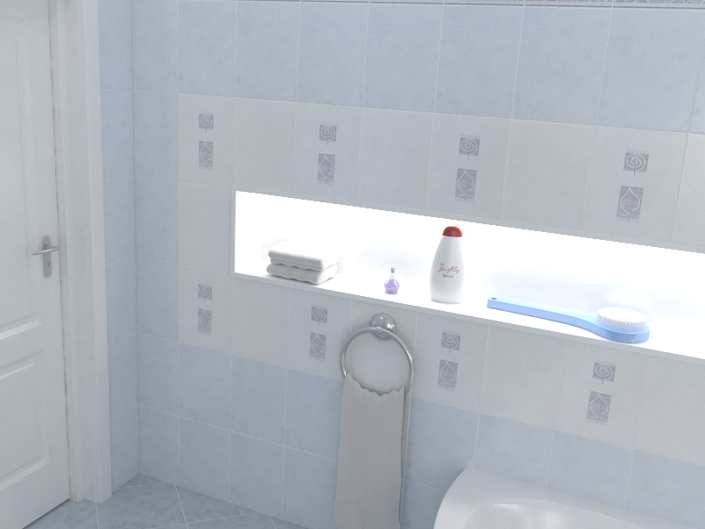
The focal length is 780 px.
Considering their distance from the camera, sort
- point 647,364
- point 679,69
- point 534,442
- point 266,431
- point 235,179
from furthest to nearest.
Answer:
point 266,431 → point 235,179 → point 534,442 → point 647,364 → point 679,69

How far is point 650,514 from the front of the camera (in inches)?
99.2

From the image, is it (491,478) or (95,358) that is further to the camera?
(95,358)

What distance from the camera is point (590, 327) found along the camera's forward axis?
2.53 meters

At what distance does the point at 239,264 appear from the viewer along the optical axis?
9.86 feet

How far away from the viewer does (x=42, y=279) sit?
2.87 metres

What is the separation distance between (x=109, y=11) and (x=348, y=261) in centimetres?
127

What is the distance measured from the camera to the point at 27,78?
2.67 meters

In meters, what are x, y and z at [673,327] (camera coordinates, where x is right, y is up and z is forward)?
(1.05, -0.20, 2.55)

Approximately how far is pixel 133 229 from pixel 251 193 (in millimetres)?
531

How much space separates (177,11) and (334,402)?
156 cm

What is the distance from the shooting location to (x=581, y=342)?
249 centimetres

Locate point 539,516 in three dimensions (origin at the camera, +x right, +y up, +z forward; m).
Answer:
(0.61, -0.83, 2.57)

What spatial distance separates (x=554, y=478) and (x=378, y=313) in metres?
0.82

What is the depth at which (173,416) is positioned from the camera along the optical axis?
3.27 meters

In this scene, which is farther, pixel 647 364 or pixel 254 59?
pixel 254 59

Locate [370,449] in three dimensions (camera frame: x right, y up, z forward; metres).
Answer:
(0.07, -0.67, 2.83)

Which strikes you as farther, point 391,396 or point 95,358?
point 95,358

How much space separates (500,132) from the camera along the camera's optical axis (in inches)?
96.8

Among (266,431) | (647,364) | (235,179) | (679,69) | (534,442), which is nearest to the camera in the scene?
(679,69)

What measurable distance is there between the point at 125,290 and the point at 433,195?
4.46ft

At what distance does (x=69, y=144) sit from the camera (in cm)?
283

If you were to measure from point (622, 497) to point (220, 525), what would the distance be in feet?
5.02
